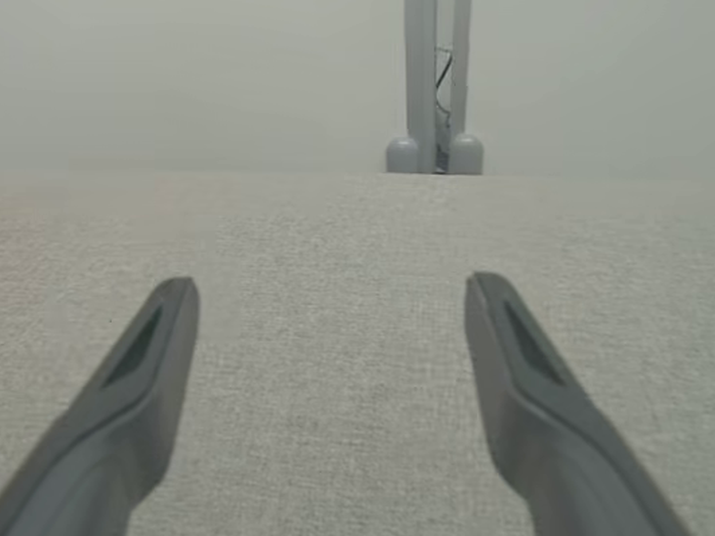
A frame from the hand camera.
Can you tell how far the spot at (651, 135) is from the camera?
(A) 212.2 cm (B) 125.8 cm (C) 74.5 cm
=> (C) 74.5 cm
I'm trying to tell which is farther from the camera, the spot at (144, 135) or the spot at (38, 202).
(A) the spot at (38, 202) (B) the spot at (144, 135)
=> (B) the spot at (144, 135)
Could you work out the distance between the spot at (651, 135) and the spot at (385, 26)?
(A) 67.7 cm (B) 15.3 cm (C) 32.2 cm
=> (C) 32.2 cm
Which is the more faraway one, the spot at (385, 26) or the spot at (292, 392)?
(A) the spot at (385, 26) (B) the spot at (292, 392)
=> (A) the spot at (385, 26)
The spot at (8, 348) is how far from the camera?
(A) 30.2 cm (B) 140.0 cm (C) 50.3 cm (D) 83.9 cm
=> (A) 30.2 cm
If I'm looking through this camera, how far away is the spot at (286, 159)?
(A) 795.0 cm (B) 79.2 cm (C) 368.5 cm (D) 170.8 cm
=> (B) 79.2 cm
